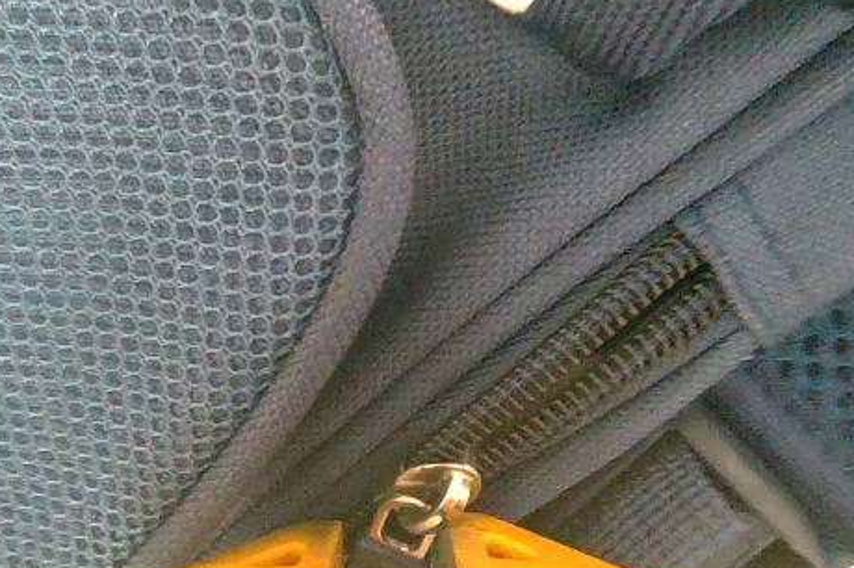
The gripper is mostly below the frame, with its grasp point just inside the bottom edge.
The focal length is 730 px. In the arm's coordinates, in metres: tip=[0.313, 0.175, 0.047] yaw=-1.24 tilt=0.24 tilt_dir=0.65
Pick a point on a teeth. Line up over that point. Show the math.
Teeth: pixel (589, 344)
Where the gripper would land: (394, 550)
Gap right in the picture ≈ 0.023 m
Gap up in the picture ≈ 0.027 m
Picture right, in the arm's axes = (cos(yaw), sin(yaw)) = (cos(-1.24), sin(-1.24)) = (0.325, -0.946)
Picture up, in the arm's axes = (-sin(yaw), cos(yaw)) = (0.946, 0.325)
Move = gap right × picture right + gap up × picture up = 0.023 × (0.325, -0.946) + 0.027 × (0.946, 0.325) = (0.033, -0.013) m
Target = tip + move = (0.313, 0.175) + (0.033, -0.013) = (0.346, 0.162) m
Length of the move = √(0.033² + (-0.013)²) = 0.035 m
Lined up already (within 0.02 m)? 0.035 ≥ 0.02, so no
